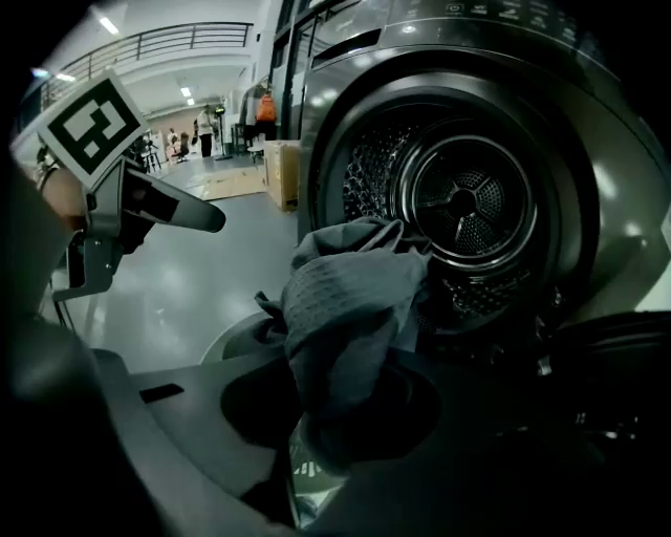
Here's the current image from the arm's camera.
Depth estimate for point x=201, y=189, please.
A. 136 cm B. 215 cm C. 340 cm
A.
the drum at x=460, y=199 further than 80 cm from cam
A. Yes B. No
B.
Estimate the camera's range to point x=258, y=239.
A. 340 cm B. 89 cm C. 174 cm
B.
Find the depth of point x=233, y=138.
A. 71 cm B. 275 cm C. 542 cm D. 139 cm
B.
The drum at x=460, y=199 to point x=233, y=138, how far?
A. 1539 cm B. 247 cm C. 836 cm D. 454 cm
D.
